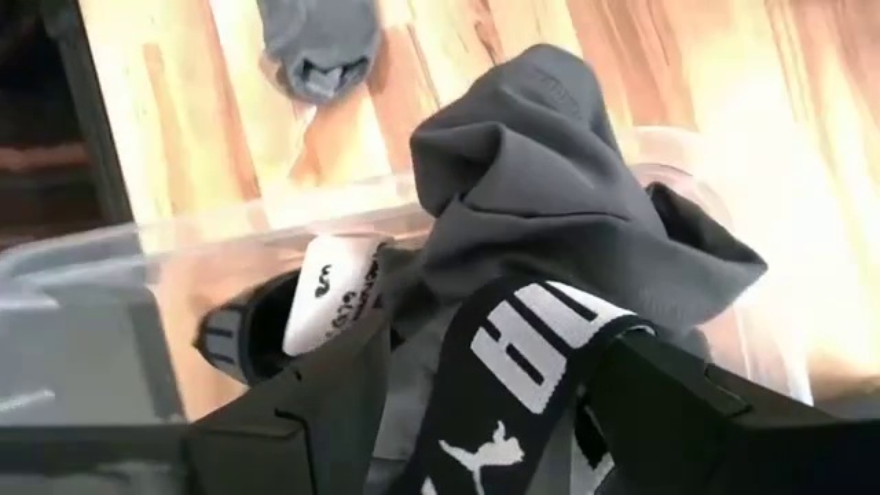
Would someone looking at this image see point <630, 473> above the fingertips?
no

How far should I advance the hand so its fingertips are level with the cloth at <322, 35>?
0.203 metres

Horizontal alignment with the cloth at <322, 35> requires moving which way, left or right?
left

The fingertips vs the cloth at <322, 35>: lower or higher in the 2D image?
lower

